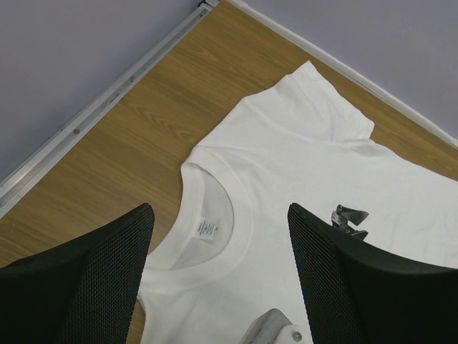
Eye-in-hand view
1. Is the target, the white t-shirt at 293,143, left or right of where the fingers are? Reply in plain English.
Relative to my fingers, the white t-shirt at 293,143 is on my right.
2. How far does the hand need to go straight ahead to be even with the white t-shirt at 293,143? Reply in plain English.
Moving straight along its axis, the tool tip reaches the level of the white t-shirt at 293,143 after 24.5 cm.
